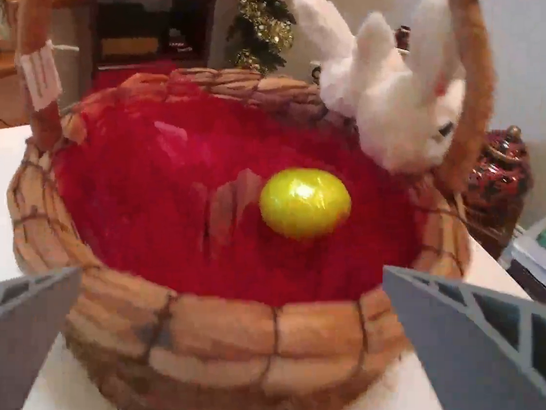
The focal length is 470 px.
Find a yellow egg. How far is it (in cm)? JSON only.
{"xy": [304, 202], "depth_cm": 22.4}
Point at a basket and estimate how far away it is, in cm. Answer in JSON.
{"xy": [209, 370], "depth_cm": 16.4}
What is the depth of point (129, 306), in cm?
17.1
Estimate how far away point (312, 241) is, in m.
0.23
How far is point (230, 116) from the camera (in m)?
0.33
